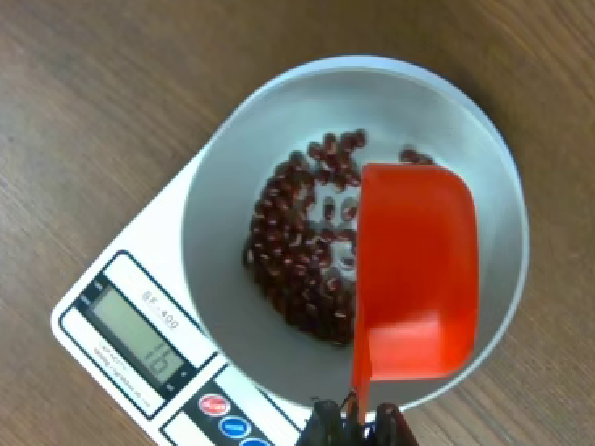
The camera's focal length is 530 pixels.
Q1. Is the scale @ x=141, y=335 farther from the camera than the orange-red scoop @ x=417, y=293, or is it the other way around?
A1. scale

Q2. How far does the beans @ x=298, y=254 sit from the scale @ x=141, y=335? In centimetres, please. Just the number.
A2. 9.6

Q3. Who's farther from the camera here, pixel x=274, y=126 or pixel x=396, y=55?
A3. pixel x=396, y=55

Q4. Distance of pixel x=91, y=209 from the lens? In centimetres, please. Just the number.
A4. 28.9

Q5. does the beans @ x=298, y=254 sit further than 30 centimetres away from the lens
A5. no

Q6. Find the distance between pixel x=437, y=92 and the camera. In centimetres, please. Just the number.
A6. 17.7

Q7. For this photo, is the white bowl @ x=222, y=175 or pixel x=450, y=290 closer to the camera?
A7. pixel x=450, y=290

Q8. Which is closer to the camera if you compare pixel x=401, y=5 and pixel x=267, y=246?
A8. pixel x=267, y=246

